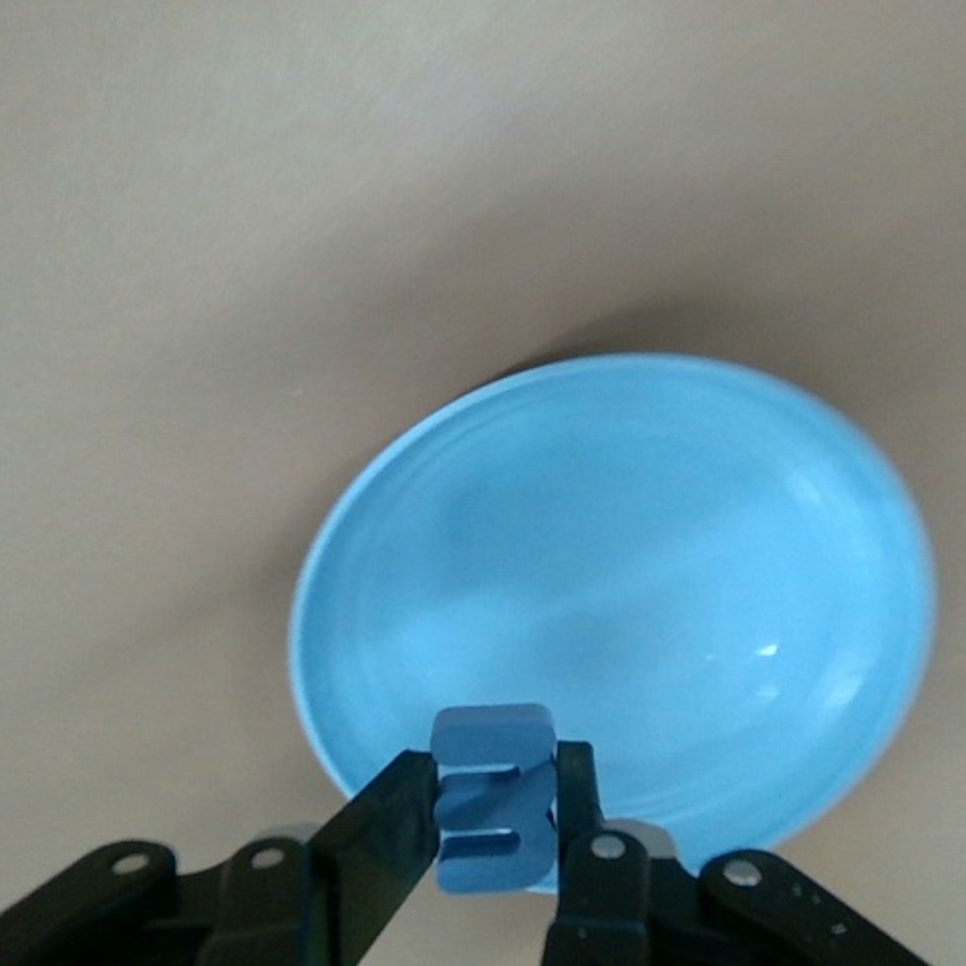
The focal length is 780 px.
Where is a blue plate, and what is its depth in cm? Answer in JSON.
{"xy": [657, 548], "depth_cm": 25.0}
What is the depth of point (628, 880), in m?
0.11
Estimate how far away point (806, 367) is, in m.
0.24
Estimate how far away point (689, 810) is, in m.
0.28
